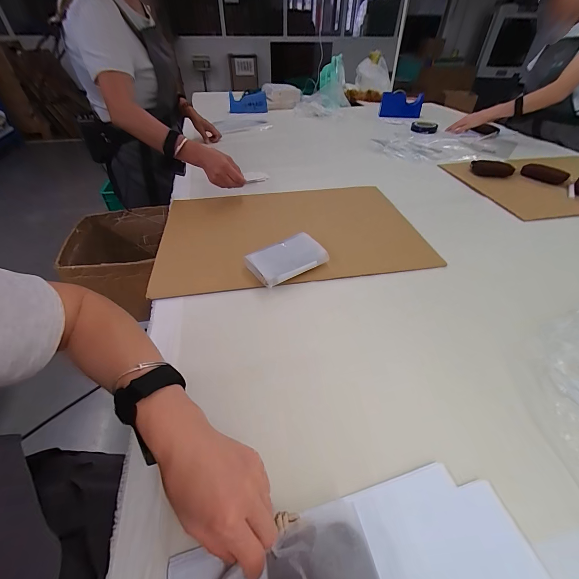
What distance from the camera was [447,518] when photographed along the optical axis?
0.274 m

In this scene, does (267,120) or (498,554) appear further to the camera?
(267,120)

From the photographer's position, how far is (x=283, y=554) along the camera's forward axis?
240 mm

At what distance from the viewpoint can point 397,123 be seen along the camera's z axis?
3.951ft

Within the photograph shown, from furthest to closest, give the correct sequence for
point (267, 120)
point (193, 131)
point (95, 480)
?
1. point (267, 120)
2. point (193, 131)
3. point (95, 480)

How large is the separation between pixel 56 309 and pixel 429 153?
1.139 metres

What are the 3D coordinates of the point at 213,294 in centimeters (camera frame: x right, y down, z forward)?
(-13.5, 0.8, 49.9)

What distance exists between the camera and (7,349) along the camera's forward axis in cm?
21.6

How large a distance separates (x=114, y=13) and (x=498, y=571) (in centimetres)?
116.0

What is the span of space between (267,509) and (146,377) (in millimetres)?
161

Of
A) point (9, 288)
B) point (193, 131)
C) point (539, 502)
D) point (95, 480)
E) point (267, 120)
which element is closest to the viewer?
point (9, 288)

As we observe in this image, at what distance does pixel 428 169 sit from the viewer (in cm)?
93.8

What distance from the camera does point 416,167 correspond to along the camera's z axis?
966mm

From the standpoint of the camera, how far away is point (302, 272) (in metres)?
0.523

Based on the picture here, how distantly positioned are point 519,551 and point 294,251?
458 mm

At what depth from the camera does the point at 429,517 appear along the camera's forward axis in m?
0.275

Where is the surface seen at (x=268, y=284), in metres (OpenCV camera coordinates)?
(-0.038, -0.009, 0.505)

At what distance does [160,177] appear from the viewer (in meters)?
0.955

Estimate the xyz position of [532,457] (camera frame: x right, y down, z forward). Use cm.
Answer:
(27.7, 19.1, 31.8)

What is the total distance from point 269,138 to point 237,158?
149mm

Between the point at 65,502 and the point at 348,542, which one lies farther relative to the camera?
the point at 65,502

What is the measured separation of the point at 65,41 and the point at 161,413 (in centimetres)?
92.5

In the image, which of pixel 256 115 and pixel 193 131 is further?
pixel 256 115
